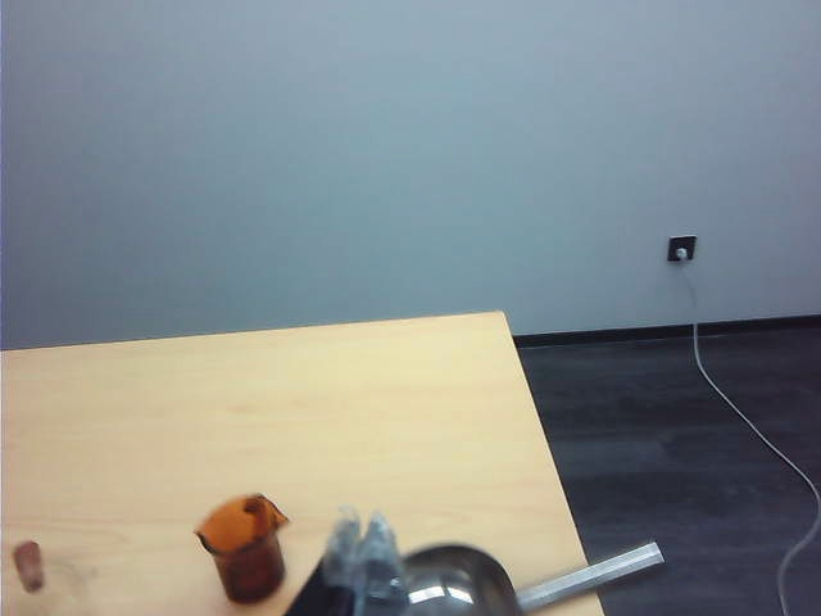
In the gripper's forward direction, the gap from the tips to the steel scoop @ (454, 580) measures 0.197 m.
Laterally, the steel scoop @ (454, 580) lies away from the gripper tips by 0.032 m right.
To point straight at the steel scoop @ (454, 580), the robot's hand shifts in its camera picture down.
